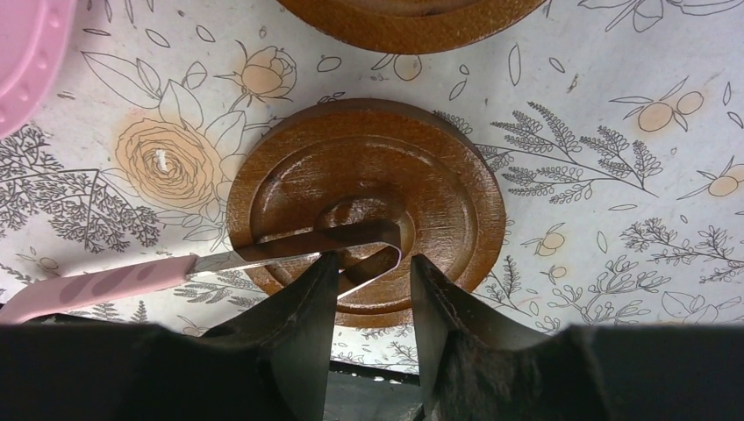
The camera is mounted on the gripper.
Prompt: how far away is the pink-handled spoon from the camera in this shot
Response: 0.160m

Prompt: fingertips—the round brown wooden saucer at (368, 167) distance?
Response: 0.037m

Prompt: How far do I need to slide sideways to line up with the pink-handled spoon?
Response: left: 0.118m

